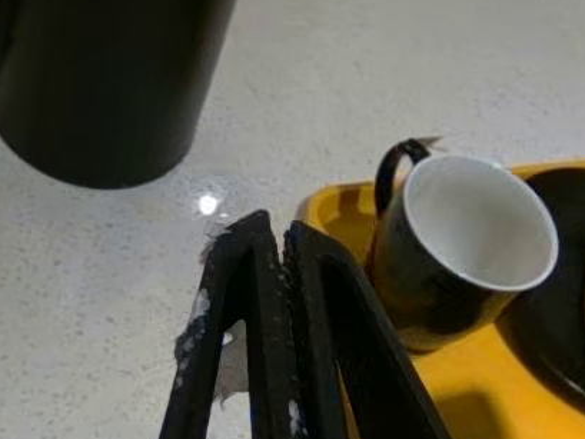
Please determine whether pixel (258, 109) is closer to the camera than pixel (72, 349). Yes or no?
No

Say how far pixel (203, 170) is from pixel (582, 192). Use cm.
28.2

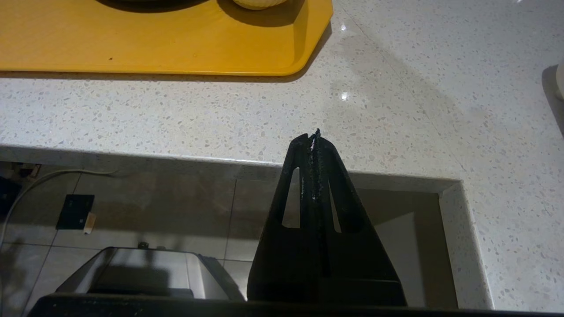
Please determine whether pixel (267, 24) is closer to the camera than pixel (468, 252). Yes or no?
No

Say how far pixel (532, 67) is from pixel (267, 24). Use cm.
29.7

